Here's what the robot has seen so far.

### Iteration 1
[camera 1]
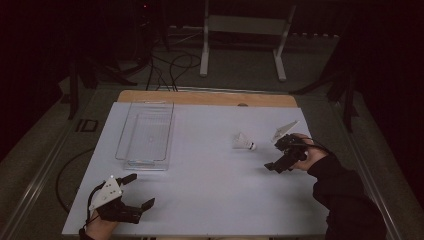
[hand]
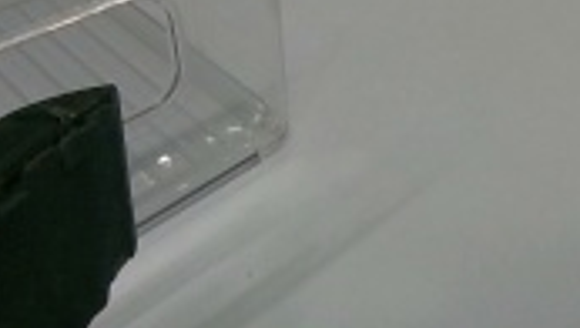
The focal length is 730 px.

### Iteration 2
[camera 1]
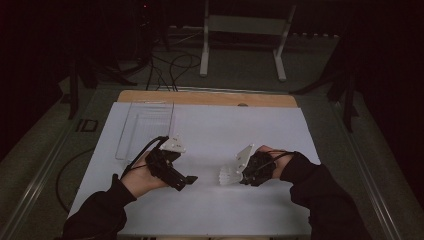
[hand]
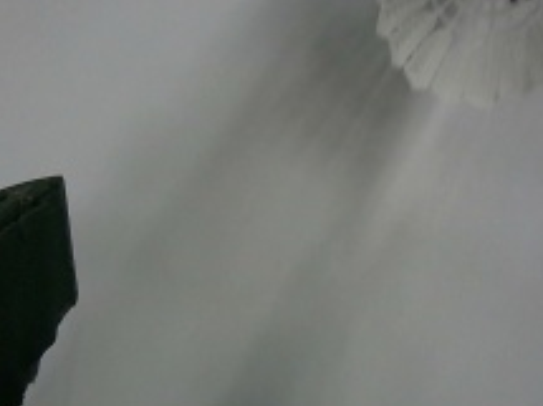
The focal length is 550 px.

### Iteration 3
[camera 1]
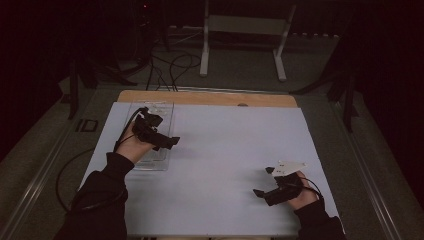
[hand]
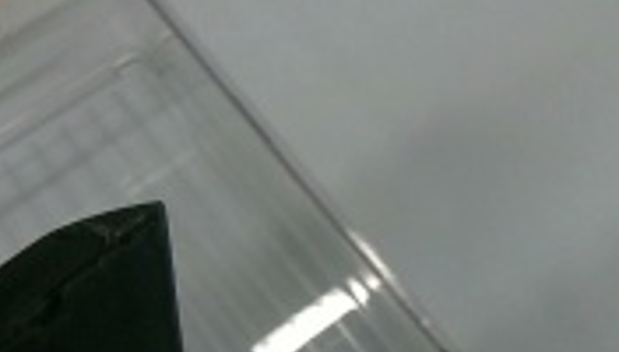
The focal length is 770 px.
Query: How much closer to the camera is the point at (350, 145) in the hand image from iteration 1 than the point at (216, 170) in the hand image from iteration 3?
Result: 0.045 m
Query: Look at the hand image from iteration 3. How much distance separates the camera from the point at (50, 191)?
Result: ~0.270 m
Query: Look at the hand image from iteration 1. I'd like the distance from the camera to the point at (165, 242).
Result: ~0.196 m
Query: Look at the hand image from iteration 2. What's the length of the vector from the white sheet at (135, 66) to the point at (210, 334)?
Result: ~0.137 m
